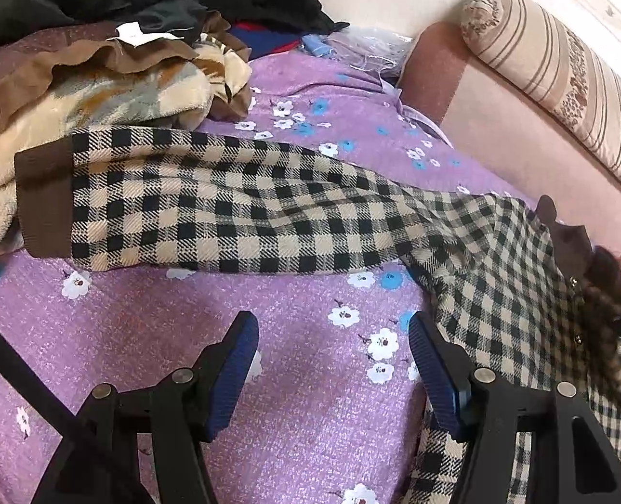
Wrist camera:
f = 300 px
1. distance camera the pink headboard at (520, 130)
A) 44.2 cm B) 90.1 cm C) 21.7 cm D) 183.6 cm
A
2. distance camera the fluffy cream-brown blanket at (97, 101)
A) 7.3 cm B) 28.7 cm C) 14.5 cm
C
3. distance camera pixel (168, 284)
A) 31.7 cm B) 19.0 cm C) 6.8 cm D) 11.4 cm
B
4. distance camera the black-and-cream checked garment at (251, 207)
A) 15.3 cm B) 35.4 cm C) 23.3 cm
C
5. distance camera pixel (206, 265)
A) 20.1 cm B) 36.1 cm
A
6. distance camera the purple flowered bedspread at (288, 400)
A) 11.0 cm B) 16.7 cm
B
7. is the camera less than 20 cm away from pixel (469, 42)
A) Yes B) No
B
